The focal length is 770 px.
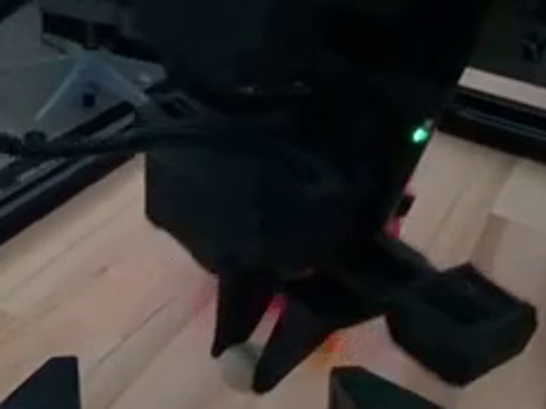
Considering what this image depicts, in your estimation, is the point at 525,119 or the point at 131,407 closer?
the point at 131,407

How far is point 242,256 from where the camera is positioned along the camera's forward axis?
0.240m

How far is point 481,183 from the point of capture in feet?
2.055

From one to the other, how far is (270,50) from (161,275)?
0.911 ft

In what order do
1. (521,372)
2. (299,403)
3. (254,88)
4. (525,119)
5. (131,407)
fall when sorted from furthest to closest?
(525,119) > (521,372) > (299,403) > (131,407) > (254,88)

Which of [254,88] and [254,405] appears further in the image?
[254,405]

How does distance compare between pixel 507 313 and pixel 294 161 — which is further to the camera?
pixel 507 313

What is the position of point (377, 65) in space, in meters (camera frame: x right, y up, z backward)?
(0.030, 0.042, -0.242)

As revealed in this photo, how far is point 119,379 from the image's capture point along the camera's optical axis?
37.4cm

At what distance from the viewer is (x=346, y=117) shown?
246 mm

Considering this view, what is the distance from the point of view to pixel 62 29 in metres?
2.844

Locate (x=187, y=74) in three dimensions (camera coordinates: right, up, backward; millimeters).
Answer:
(-24, 36, -215)

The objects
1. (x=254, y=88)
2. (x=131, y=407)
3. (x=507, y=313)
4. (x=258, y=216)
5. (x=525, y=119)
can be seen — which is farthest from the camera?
(x=525, y=119)

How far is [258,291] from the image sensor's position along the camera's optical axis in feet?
1.086

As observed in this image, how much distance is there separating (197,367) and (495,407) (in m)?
0.156

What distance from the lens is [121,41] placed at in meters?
2.751

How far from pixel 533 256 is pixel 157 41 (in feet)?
1.290

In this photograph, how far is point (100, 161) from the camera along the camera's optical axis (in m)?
0.536

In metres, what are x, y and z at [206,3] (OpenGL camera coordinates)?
(-0.018, 0.052, -0.205)

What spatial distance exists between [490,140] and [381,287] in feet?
1.470

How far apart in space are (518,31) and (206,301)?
323.9 cm

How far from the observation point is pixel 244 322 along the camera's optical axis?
339 mm

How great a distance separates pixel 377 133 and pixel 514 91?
0.579 meters
